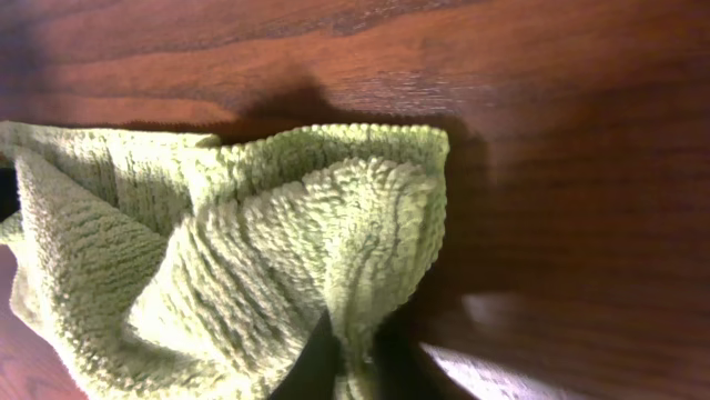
### What's the 3D distance the cloth at (x=222, y=256) to pixel (x=93, y=162), in cm? Tell me briefly. Write 'N/A' for anything that's not in the picture.
Around 9.7cm, point to point.

### From where the camera stands, is pixel (x=600, y=108) or pixel (x=233, y=355) closer? Answer in a sentence.
Pixel (x=600, y=108) is the nearer one.

